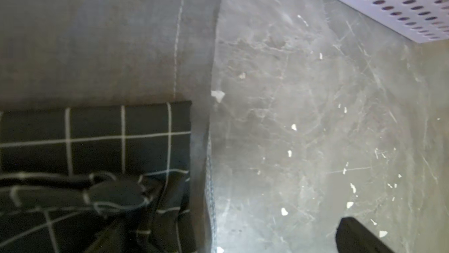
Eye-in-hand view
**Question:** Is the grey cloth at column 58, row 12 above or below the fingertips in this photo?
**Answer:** above

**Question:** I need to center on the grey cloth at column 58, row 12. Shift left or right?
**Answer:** left

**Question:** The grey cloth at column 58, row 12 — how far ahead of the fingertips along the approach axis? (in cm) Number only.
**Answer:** 2.0

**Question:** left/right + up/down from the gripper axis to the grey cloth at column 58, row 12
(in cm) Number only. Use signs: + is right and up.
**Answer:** [-5.9, 7.9]

